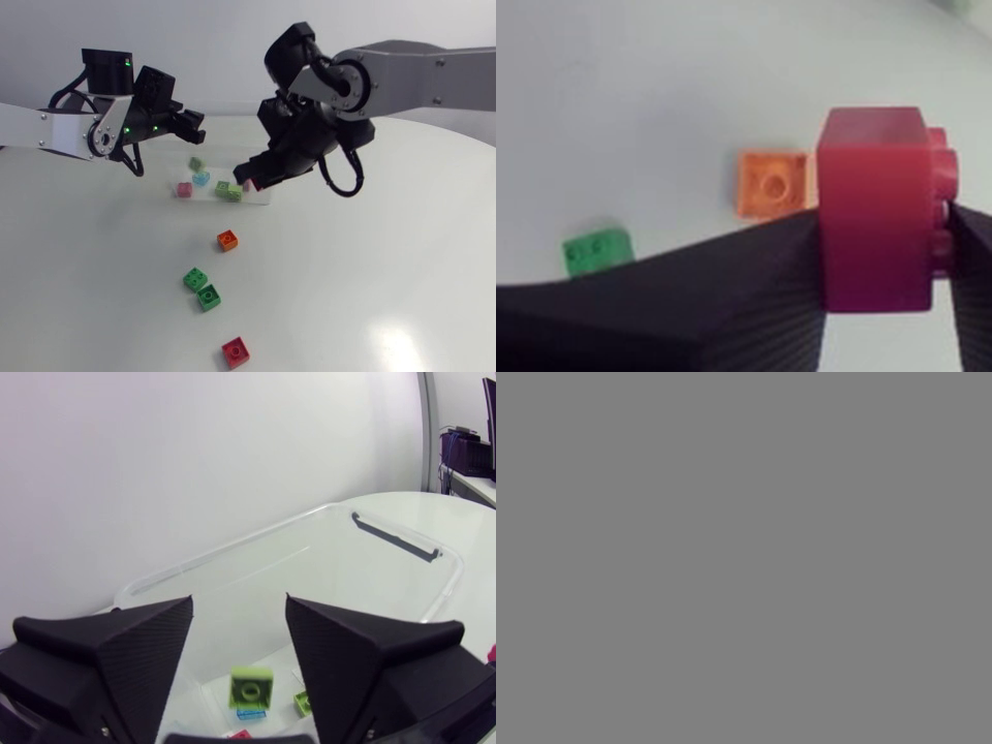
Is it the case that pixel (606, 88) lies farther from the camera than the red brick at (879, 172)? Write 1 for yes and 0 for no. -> 1
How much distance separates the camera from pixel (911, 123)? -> 104 mm
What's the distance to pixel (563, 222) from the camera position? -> 314 mm
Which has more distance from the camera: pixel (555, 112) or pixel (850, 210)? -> pixel (555, 112)
